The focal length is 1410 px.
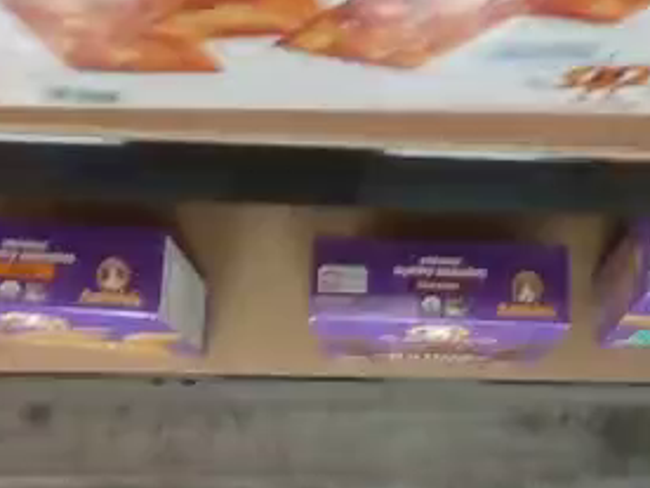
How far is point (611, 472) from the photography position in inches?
38.65

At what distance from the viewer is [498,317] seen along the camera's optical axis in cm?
73.4

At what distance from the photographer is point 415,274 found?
73.9 cm

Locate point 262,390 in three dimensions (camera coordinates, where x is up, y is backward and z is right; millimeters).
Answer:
(-102, -1003, -43)

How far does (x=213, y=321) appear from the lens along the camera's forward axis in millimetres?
942

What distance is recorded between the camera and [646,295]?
74.7 cm

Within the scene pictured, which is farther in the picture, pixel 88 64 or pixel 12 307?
pixel 12 307

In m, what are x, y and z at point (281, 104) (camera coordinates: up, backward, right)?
(0.028, -0.286, -0.009)

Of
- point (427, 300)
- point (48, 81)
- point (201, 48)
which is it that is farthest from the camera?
point (427, 300)

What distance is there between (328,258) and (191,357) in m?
0.217

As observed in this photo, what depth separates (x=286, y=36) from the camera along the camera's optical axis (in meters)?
0.242

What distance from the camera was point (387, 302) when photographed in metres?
0.738

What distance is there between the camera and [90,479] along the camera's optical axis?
3.274 ft

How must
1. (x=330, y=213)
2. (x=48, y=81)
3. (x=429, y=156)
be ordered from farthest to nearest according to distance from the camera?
(x=330, y=213)
(x=429, y=156)
(x=48, y=81)

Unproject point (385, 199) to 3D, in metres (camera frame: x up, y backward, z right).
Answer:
(0.011, -0.346, 0.014)

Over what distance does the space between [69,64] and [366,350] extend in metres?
0.610

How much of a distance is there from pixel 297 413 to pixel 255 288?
0.357ft

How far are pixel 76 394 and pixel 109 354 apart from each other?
4.09 inches

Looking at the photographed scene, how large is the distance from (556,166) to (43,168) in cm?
11.6

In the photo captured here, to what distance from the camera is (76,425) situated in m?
1.004

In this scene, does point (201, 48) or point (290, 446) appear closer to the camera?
point (201, 48)

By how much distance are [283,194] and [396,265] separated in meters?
0.400

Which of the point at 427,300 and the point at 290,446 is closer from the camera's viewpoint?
the point at 427,300
